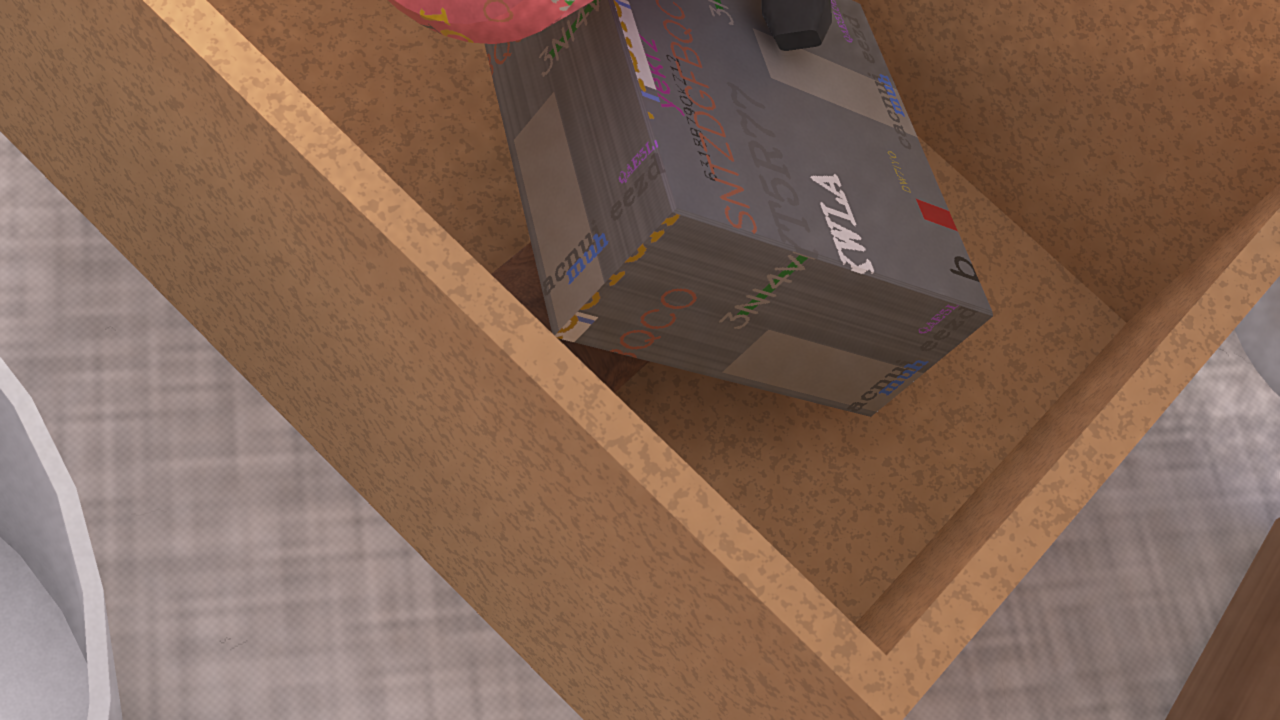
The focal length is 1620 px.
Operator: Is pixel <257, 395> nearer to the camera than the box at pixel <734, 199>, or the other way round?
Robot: box at pixel <734, 199>
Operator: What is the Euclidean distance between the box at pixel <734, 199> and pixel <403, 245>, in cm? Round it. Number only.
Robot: 8
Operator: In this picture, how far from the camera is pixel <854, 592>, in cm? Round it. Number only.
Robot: 40
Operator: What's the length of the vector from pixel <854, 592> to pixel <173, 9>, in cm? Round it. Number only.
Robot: 21
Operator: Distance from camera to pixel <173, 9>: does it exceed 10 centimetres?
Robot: Yep
